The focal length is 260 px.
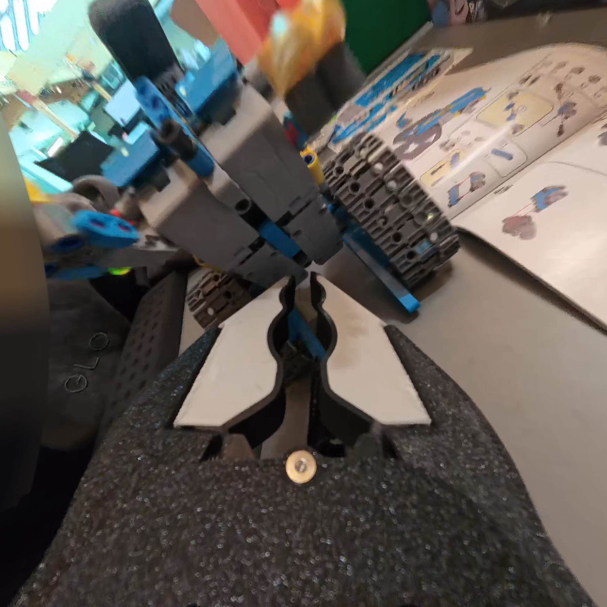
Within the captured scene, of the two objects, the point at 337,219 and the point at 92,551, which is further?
the point at 337,219

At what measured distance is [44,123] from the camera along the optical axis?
469.7 centimetres

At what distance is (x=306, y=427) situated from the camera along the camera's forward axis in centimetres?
16.7

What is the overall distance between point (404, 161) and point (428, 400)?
8.05 inches

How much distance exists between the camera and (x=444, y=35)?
1.088ft

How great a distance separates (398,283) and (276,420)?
0.389 feet

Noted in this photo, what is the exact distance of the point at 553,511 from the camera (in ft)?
0.314

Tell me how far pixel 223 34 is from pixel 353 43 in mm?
575

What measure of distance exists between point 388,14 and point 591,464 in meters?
0.537

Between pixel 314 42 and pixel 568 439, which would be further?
pixel 568 439

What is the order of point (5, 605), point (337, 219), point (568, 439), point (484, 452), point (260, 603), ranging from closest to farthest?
point (260, 603), point (484, 452), point (568, 439), point (337, 219), point (5, 605)

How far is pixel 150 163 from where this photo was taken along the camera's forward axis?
0.088 meters

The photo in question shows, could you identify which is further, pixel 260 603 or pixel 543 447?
pixel 543 447

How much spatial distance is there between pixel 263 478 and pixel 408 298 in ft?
0.441

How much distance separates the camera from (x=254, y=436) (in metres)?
0.071

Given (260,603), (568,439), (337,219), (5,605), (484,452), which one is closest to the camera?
(260,603)

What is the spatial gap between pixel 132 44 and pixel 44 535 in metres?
0.414

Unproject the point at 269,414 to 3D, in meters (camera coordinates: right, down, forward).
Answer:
(-0.010, 0.031, 0.071)

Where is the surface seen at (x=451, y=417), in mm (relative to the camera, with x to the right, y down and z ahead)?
(37, 29, 64)

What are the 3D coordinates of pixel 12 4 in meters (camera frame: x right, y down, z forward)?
(-4.487, -4.596, 3.961)

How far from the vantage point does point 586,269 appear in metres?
0.120

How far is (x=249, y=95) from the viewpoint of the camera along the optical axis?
8.2 cm

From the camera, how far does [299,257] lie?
0.517ft
